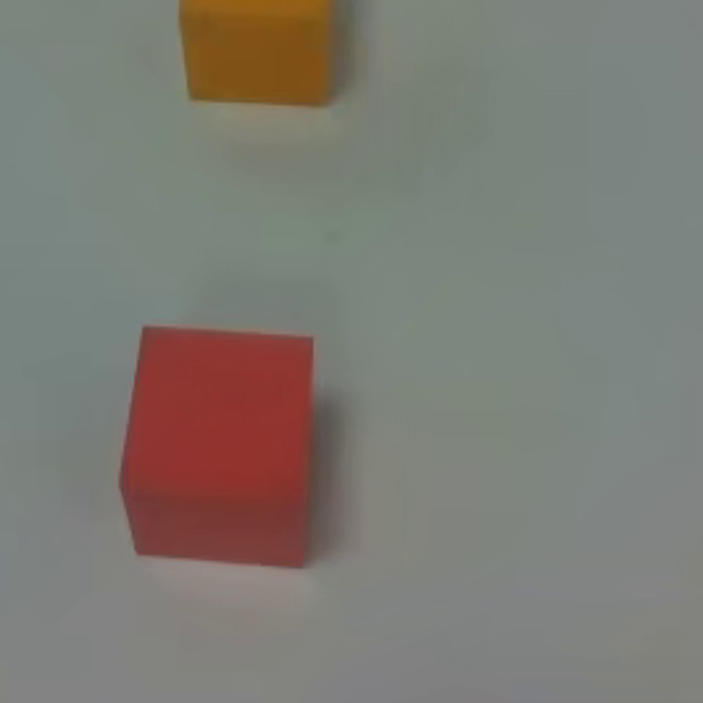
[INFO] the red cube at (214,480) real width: 4.1 cm
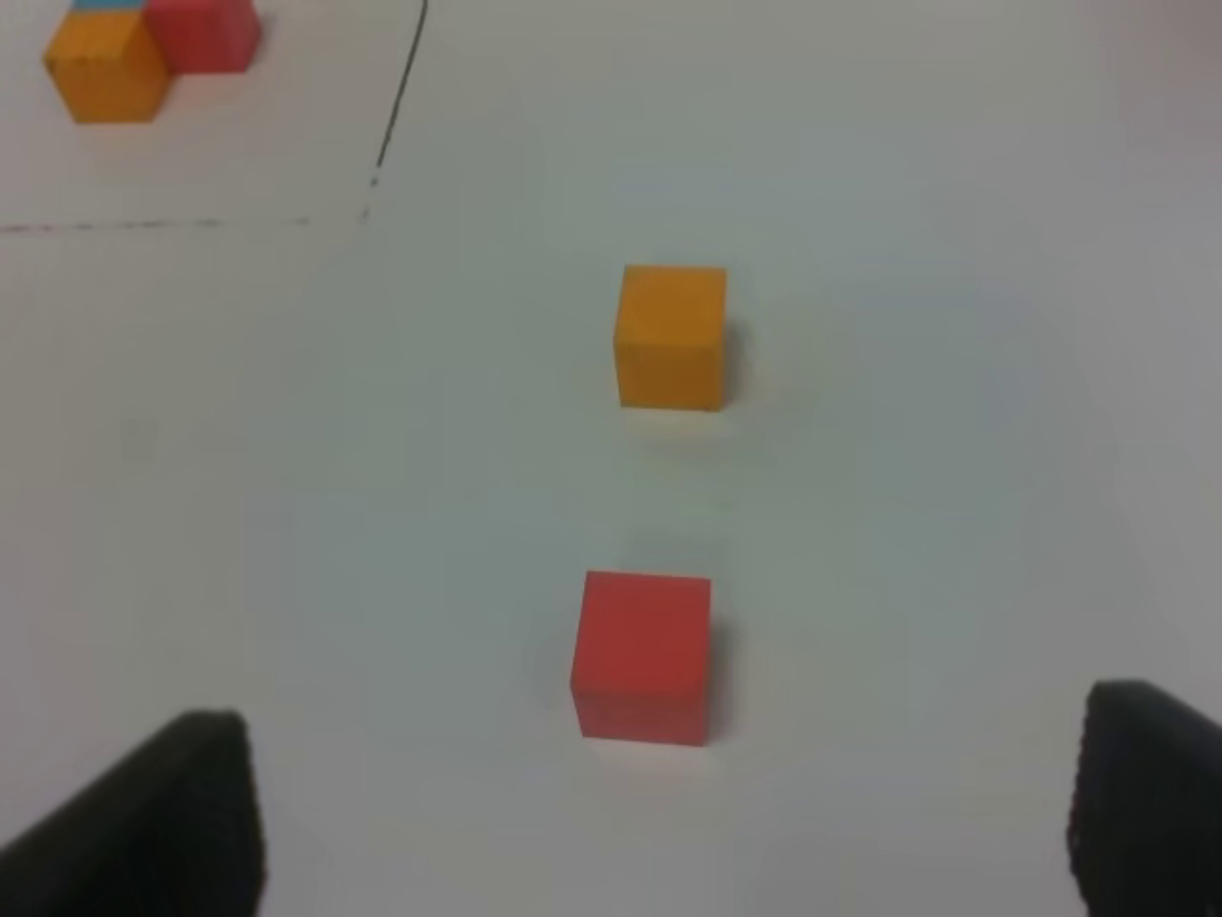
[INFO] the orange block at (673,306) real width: 4.1 cm
